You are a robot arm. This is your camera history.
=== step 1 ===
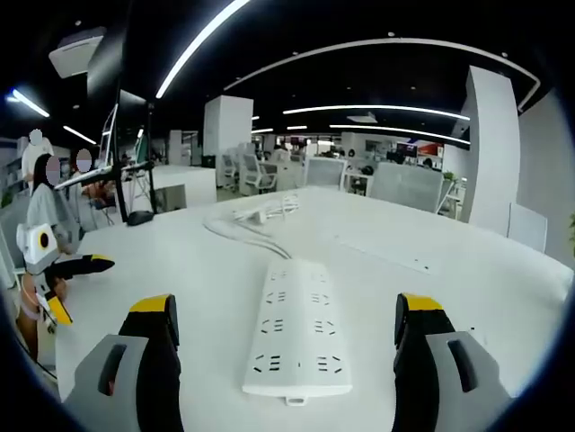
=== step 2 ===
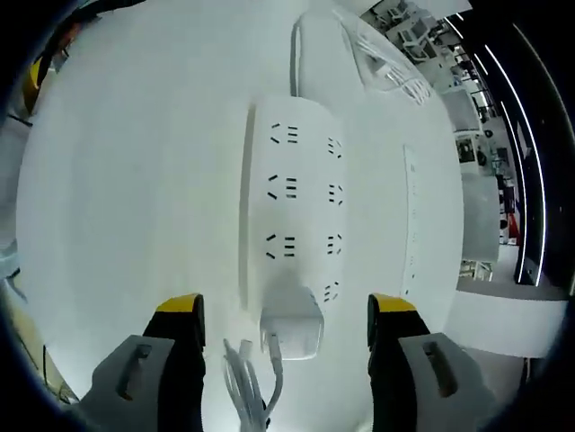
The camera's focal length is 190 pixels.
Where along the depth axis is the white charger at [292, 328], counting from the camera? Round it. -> 0.09 m.
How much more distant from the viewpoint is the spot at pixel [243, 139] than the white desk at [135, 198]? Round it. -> 0.04 m.
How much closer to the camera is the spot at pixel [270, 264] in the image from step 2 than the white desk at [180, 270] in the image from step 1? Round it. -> 0.14 m.
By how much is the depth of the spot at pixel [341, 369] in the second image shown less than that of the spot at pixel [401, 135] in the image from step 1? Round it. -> 3.51 m.
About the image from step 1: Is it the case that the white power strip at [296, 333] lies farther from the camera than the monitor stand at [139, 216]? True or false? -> False.
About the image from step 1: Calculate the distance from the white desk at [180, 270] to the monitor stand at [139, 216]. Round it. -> 0.34 m.
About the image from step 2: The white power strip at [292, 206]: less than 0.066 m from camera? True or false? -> False.
